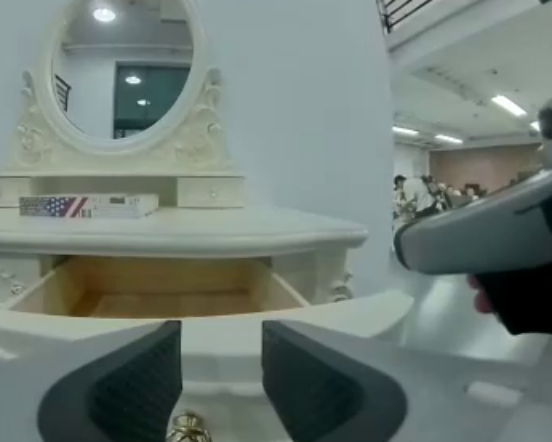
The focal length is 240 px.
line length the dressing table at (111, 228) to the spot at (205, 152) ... 44.0 cm
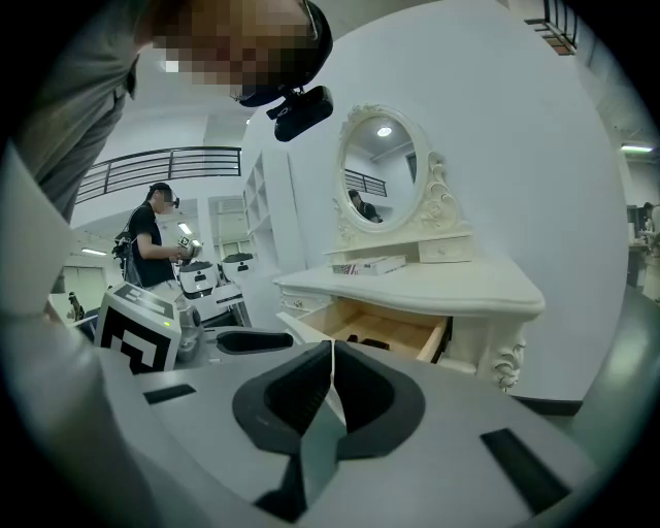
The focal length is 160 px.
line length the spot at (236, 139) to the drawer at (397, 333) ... 519.3 cm
